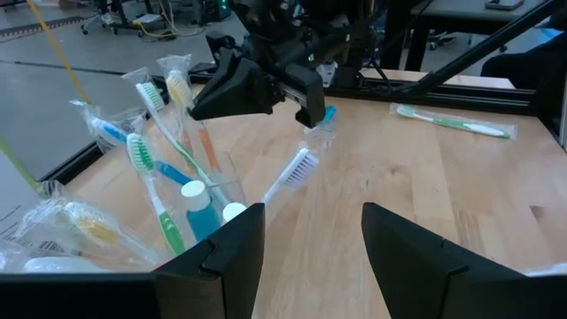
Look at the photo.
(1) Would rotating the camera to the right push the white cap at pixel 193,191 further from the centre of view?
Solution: Yes
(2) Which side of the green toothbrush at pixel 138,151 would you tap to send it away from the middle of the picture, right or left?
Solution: Right
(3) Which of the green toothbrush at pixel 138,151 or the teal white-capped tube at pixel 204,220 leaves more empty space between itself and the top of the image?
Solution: The teal white-capped tube
